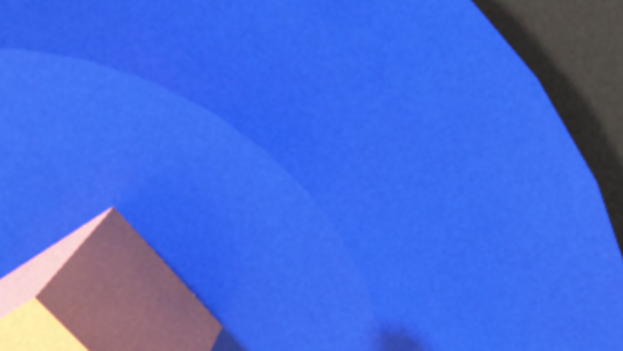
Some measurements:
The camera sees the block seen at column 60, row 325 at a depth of 0.121 meters.
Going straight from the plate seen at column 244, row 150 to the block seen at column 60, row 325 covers 0.035 meters.
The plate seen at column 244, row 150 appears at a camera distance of 0.135 meters.
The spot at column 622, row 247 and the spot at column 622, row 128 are 0.020 meters apart.
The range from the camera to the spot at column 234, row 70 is 0.126 meters.
